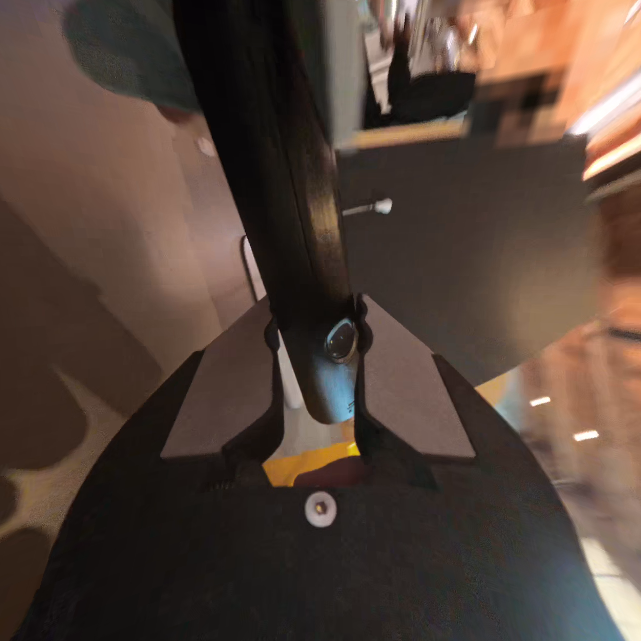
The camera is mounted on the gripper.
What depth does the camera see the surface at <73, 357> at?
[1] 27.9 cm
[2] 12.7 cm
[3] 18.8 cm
[2] 12.7 cm
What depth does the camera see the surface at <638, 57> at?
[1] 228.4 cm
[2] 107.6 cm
[1] 228.4 cm
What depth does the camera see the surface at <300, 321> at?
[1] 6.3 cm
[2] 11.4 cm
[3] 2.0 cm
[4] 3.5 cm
[2] 11.4 cm
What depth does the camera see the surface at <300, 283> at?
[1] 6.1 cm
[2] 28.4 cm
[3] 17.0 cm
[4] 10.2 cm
[4] 10.2 cm
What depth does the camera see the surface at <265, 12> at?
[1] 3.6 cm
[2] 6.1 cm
[2] 6.1 cm
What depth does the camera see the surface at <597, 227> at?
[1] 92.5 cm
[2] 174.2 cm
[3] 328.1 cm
[3] 328.1 cm
